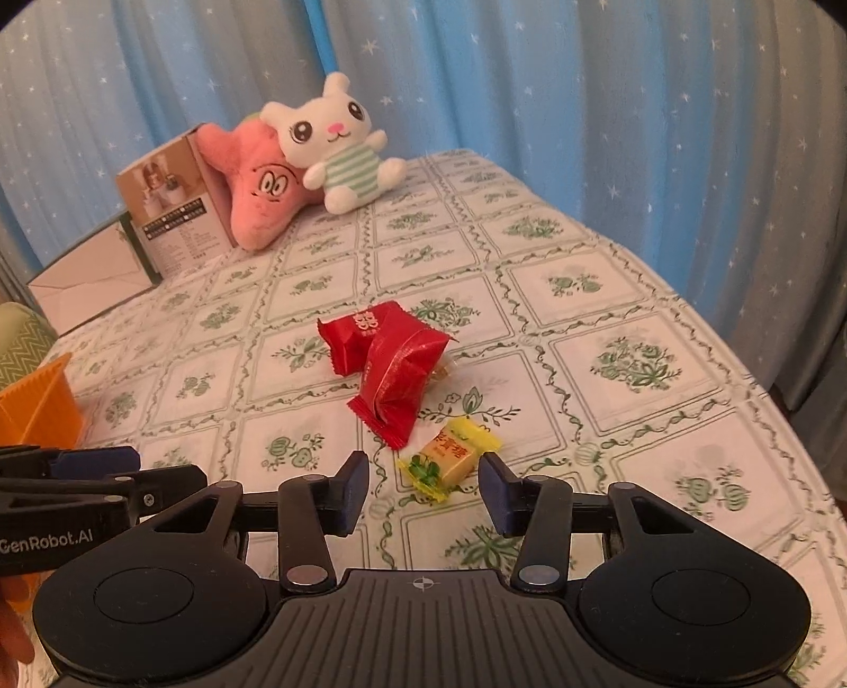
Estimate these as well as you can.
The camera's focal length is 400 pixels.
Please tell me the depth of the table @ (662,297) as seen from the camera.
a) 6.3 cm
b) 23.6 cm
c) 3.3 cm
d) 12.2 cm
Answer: b
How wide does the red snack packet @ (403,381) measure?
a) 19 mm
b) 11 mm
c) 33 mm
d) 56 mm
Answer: c
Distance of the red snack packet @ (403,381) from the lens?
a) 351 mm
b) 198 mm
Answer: b
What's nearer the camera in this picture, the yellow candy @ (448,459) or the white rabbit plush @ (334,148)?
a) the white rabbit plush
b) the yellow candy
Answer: b
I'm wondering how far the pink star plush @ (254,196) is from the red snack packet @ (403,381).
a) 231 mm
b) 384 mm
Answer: b
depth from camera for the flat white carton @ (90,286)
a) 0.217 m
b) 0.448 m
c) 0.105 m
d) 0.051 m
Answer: b
